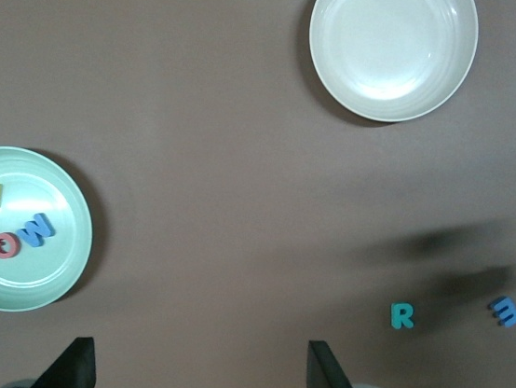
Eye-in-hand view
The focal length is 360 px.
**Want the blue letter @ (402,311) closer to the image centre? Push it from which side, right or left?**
right

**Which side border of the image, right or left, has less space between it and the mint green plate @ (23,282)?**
left

